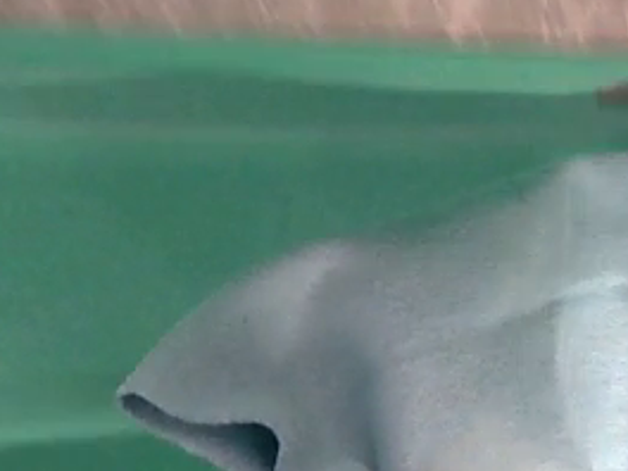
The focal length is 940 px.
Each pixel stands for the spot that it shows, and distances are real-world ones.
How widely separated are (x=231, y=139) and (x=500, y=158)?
4.4 centimetres

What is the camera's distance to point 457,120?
15.2 cm

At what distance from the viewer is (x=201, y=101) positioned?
0.151m

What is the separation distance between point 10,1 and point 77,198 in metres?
0.085

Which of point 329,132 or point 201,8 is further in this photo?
point 329,132

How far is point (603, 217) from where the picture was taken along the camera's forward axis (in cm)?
13.1

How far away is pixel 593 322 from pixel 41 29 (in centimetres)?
8.8

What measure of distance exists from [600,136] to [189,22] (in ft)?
0.338

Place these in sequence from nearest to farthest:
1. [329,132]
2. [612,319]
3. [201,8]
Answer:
[201,8] < [612,319] < [329,132]

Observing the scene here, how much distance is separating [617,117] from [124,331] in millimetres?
89

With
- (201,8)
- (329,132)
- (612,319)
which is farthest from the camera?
(329,132)

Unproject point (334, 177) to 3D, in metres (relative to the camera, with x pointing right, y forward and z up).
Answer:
(0.003, 0.154, 0.010)

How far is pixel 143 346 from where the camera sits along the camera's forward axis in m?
0.150

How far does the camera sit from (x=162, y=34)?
0.227 feet

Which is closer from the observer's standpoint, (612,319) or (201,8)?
(201,8)

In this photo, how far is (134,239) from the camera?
15.0 centimetres

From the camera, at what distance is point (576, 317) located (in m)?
0.128

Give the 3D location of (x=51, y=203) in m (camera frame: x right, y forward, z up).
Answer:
(-0.041, 0.149, 0.005)

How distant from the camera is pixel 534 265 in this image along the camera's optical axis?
13.0cm

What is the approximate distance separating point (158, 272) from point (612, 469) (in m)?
0.075

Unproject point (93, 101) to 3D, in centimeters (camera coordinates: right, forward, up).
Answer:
(-3.4, 14.8, 2.1)

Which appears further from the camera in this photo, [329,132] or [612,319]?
[329,132]

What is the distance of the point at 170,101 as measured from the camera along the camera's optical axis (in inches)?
5.91
